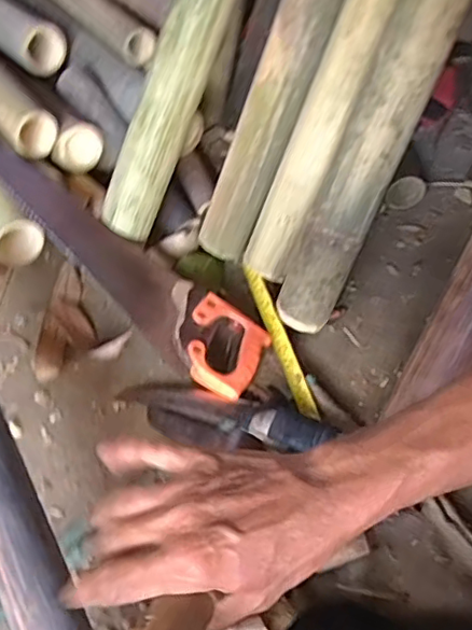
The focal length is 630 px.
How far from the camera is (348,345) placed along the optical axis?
2.758 feet

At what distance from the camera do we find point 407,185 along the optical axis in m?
1.005

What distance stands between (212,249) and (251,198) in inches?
3.70

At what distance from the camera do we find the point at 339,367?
82.1 cm

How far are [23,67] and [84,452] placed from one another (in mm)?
658

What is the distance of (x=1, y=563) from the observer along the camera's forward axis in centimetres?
51.1

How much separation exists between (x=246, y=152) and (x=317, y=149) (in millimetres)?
92

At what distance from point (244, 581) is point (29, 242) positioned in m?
0.608

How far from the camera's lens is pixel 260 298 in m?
0.875

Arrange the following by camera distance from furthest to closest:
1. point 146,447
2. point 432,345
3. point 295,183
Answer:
1. point 295,183
2. point 432,345
3. point 146,447

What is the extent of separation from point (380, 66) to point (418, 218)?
1.208ft

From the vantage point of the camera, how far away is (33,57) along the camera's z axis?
1.039 meters

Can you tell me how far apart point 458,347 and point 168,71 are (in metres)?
0.450

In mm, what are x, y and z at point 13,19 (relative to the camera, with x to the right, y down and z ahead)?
(-347, -456, 1035)

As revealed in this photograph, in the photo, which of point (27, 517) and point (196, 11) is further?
point (196, 11)

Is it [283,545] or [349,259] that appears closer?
[283,545]

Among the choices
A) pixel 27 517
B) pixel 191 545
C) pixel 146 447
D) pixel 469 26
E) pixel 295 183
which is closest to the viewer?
pixel 191 545

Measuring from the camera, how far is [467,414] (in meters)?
0.356

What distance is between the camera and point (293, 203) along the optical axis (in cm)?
83.8

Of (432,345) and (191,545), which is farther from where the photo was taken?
(432,345)

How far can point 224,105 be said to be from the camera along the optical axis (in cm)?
110.0

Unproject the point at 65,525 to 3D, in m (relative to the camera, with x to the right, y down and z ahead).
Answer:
(-0.185, 0.227, 0.660)

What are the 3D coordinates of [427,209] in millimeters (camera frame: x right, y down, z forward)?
(303, -164, 1031)
